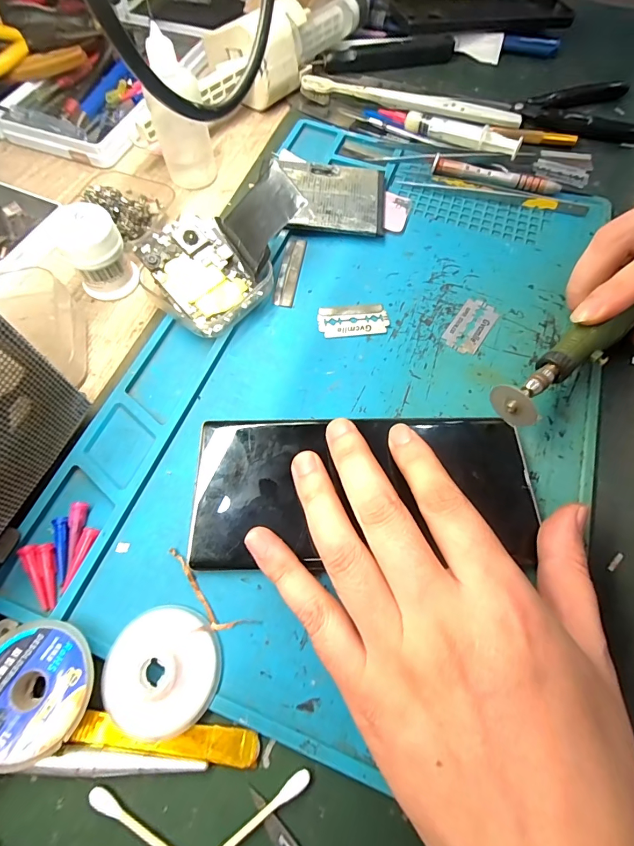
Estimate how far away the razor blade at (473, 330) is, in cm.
23.1
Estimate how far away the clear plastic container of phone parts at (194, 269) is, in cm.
22.4
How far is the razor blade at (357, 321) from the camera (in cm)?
23.0
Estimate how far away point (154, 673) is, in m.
0.143
